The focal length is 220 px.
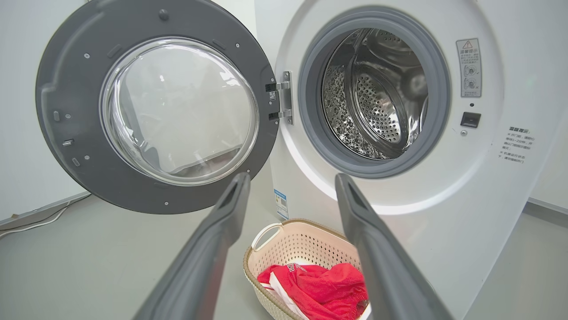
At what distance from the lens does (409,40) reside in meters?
0.31

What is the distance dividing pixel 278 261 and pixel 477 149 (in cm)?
45.7

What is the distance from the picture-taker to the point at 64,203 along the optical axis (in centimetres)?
89.7

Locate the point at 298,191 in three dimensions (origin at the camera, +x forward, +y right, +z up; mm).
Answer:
(598, 40, -35)

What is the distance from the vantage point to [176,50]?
1.156ft

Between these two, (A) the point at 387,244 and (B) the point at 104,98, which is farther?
(B) the point at 104,98

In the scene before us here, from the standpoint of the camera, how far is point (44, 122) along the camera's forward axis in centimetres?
29.2

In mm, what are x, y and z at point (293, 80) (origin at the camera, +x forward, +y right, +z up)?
(495, 22, 224)

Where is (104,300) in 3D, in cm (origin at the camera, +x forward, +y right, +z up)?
(52.1, -44.3, -30.0)

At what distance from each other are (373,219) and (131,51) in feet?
1.37

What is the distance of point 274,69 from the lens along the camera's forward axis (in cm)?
49.9

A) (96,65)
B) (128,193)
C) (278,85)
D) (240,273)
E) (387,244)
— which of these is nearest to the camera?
(387,244)

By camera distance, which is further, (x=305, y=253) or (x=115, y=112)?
(x=305, y=253)

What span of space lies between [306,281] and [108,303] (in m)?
0.49

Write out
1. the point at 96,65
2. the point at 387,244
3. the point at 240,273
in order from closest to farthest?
the point at 387,244 < the point at 96,65 < the point at 240,273

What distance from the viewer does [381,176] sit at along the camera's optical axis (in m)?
0.42

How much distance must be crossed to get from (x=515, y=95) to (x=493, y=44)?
0.217 feet

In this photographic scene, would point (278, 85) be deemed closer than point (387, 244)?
No

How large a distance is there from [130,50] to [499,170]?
1.795 ft

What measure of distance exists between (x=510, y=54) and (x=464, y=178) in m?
0.16

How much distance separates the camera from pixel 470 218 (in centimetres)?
31.8

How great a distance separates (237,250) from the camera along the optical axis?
660 millimetres

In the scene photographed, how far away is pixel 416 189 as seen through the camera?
37.9 centimetres
